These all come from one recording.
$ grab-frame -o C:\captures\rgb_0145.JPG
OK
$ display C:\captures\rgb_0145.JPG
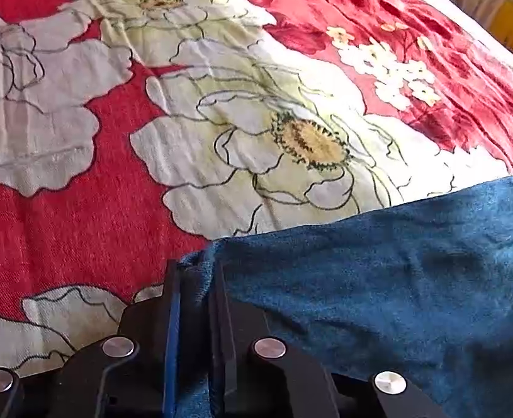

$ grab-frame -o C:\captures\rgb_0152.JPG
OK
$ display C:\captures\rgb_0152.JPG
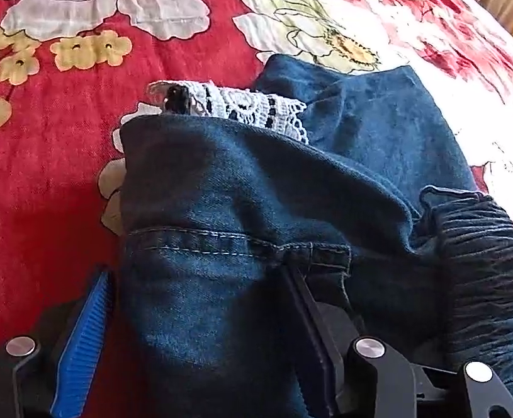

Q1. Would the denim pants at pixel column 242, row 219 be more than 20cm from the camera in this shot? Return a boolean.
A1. false

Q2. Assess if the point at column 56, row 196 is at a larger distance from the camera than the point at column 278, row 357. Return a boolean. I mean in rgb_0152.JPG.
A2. true

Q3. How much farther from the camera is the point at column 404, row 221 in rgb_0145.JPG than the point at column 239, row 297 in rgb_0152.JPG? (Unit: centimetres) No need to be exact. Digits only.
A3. 6

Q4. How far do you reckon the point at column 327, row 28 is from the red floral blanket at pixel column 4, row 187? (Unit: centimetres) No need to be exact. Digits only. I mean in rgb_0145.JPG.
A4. 27

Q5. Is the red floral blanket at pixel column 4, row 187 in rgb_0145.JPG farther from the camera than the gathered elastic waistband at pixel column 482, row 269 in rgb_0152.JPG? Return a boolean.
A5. true

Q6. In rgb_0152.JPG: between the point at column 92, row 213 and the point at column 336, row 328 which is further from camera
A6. point at column 92, row 213

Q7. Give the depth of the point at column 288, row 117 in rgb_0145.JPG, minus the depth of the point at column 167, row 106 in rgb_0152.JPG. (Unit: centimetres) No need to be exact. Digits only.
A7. 8

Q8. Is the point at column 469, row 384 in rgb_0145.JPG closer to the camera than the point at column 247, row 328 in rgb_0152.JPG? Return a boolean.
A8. false

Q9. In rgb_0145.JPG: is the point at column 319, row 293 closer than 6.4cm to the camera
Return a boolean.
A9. false

